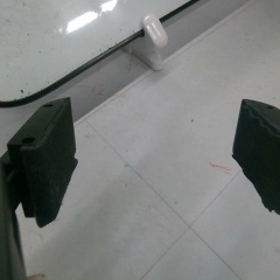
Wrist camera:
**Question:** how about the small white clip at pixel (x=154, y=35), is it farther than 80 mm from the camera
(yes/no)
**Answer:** Yes

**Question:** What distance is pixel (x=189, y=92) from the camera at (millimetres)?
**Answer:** 184 mm

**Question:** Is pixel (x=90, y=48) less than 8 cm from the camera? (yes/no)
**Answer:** No

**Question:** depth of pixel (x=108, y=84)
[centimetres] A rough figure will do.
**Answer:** 18 cm

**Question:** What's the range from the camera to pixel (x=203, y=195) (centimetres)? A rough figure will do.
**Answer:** 15 cm

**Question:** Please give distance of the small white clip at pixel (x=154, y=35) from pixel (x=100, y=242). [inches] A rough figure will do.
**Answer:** 5 in

